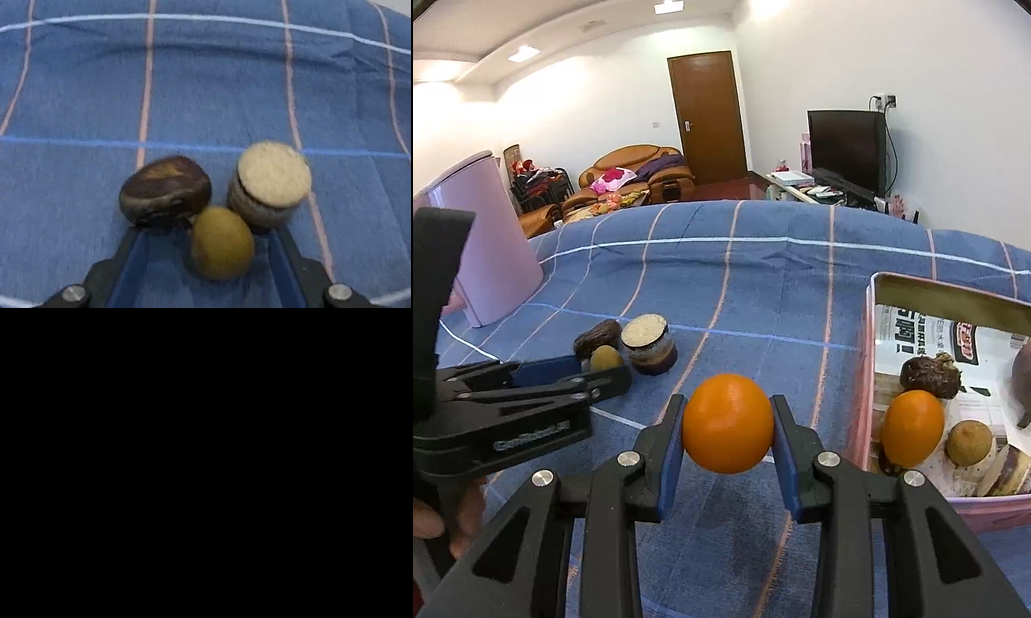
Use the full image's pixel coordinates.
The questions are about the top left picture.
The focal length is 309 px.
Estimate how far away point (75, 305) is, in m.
0.070
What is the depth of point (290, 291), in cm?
8.4
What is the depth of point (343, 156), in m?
0.176
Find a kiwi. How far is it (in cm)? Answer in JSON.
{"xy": [221, 243], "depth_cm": 11.0}
